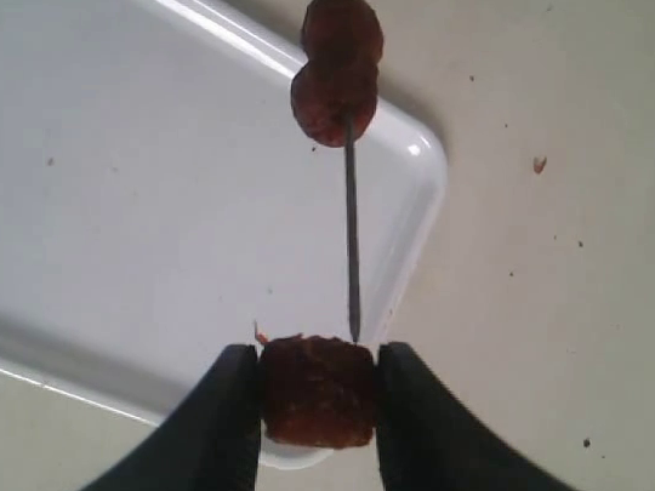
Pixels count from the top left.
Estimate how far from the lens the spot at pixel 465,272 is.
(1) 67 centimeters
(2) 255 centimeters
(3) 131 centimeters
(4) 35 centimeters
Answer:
4
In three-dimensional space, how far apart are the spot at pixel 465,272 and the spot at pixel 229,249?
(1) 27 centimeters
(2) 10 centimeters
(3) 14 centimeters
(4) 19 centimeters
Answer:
3
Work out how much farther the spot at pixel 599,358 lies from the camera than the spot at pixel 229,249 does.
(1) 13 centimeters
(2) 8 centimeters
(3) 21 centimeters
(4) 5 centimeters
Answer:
2
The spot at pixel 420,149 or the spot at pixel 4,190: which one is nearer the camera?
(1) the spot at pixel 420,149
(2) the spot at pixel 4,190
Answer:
2
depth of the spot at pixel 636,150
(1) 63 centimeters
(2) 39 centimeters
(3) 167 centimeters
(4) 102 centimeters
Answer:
2
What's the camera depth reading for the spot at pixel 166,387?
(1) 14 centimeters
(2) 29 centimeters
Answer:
2
